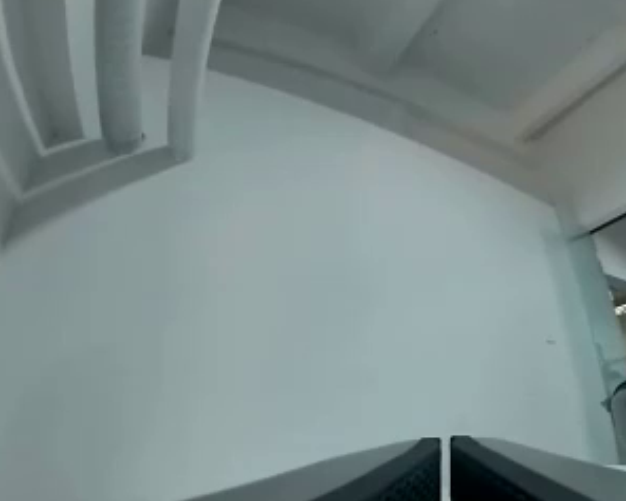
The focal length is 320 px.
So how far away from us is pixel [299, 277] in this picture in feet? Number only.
3.5
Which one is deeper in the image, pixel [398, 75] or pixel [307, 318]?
pixel [398, 75]
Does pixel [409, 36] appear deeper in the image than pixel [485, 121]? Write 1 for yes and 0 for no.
0
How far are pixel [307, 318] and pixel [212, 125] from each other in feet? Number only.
2.5
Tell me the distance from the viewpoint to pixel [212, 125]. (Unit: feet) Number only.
4.0
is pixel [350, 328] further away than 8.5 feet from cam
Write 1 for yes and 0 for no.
0
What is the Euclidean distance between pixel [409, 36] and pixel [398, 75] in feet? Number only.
0.9
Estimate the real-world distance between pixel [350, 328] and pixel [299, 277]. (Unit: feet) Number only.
0.8
